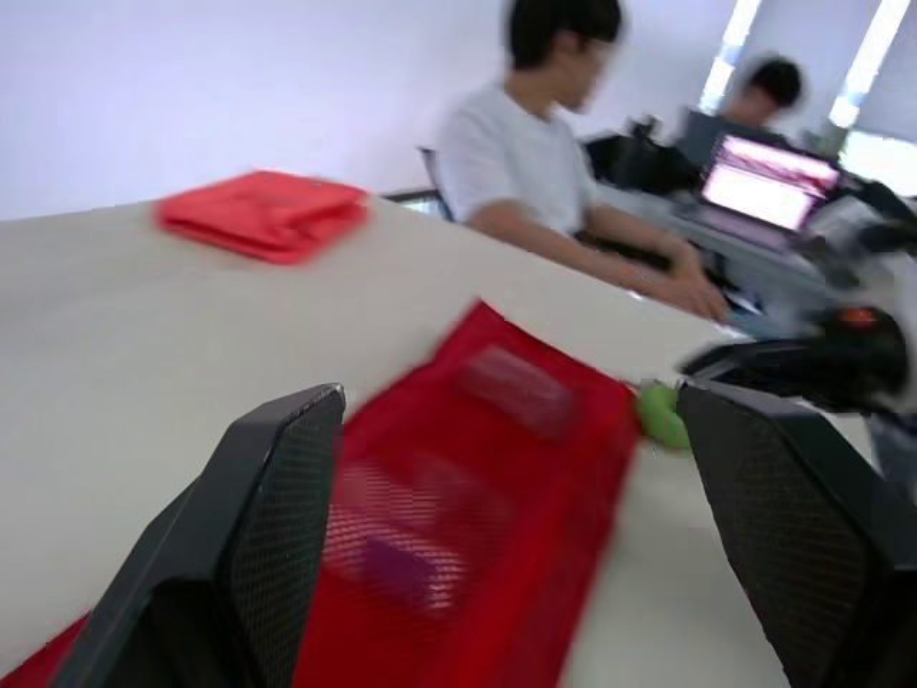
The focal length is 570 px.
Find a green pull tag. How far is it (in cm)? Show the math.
Position in the image: (659, 416)
Endpoints: (650, 380), (670, 450)
Apparent span = √((670 − 650)² + (450 − 380)²) = 73 px
True span ≈ 5.5 cm
Depth = focal length × true span / apparent span = 570 × 5.5 / 73 = 42.9 cm
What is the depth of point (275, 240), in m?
0.591
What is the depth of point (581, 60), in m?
1.058
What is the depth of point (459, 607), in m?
0.252
